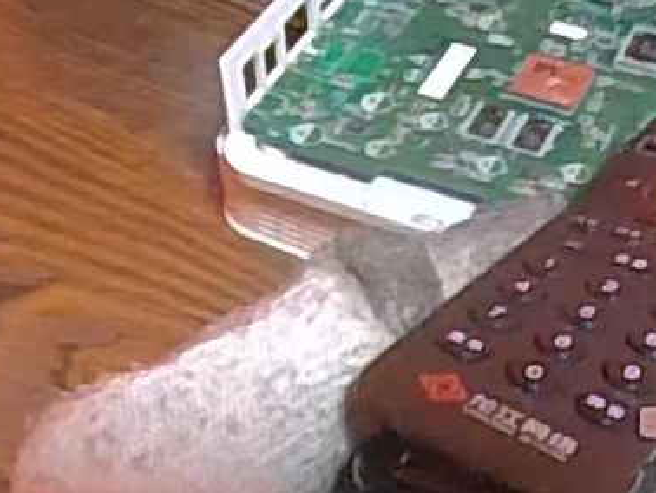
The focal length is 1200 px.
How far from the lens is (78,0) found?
1.397 ft

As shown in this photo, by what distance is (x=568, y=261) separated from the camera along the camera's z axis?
22.4 cm

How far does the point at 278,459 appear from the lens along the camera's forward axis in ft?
0.61

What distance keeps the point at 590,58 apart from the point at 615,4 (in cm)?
2.7

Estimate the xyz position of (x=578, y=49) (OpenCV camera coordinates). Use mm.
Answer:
(71, -56, 338)

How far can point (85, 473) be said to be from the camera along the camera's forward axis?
0.18 m

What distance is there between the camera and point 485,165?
1.007ft

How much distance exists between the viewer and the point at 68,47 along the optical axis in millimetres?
409

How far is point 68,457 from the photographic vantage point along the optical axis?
0.615 feet

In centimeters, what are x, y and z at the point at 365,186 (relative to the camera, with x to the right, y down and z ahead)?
(1.0, -1.5, 31.4)

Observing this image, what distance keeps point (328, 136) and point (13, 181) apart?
0.344 feet

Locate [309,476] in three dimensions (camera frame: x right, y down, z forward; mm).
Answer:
(-3, 36, 188)

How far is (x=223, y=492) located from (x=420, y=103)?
16.7cm

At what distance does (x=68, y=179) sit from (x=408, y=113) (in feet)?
0.35

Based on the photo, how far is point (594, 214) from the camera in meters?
0.24

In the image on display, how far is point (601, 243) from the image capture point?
0.761 feet

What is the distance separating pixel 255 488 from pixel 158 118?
0.706ft
